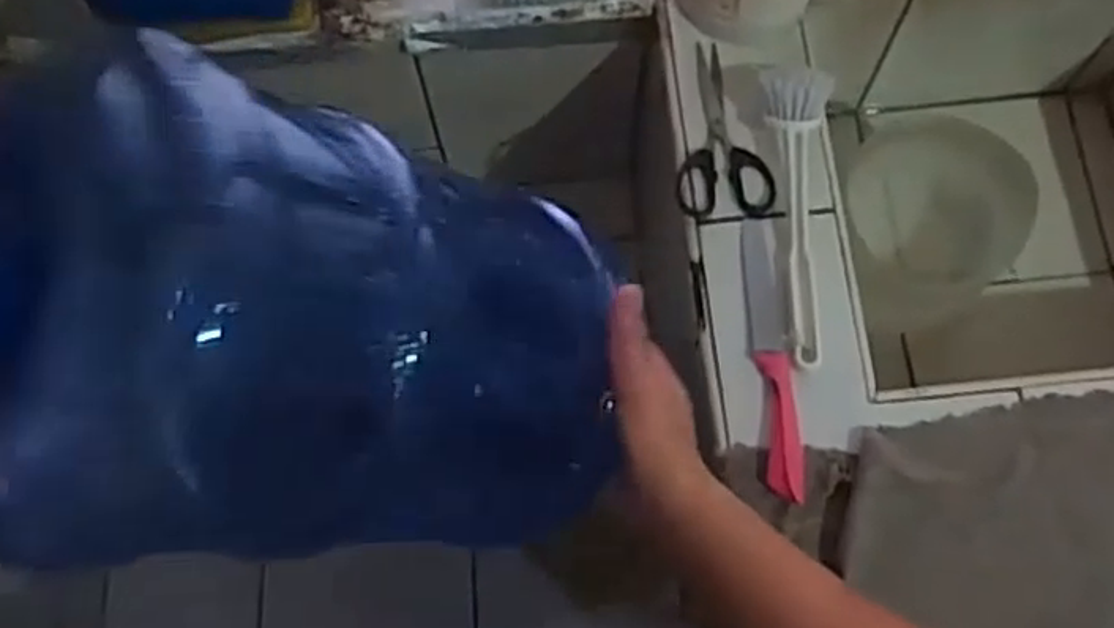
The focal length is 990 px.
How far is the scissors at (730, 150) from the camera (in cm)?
74.3
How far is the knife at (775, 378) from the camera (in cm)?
67.9
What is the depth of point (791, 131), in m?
0.673
